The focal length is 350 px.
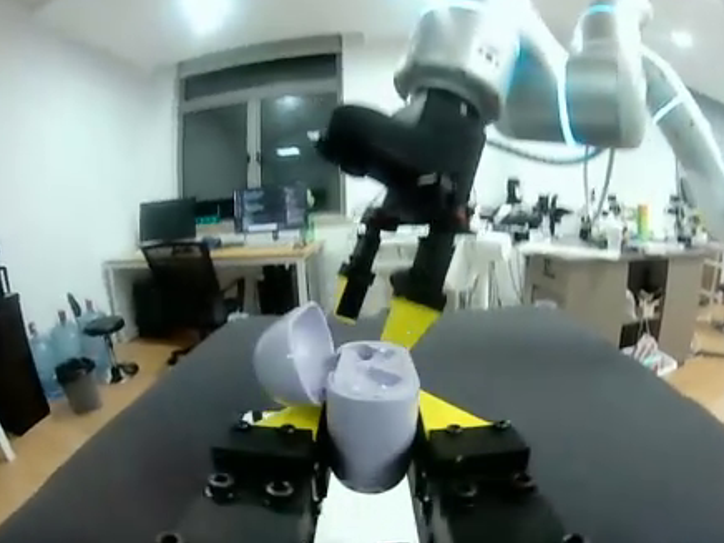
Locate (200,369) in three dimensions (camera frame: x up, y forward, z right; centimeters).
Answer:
(-14.5, 46.3, -23.9)

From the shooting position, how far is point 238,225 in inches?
101.51

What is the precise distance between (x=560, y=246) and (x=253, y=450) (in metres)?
1.83

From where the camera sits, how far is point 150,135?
2724mm

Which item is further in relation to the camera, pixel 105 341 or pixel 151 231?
pixel 151 231

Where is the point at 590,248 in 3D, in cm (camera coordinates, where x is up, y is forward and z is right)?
(10.9, 147.1, 113.4)

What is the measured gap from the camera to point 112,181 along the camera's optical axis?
228.3cm

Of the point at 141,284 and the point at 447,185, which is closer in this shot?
the point at 447,185

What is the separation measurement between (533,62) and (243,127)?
126.15 inches

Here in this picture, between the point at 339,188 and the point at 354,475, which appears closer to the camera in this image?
the point at 354,475

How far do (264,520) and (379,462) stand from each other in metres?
0.04

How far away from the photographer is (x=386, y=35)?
2.59 metres

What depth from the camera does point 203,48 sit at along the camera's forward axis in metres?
2.43

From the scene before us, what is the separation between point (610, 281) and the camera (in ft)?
4.24

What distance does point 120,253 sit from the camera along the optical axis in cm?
243.8

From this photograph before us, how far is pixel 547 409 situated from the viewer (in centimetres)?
31.6

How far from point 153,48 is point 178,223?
1.59m

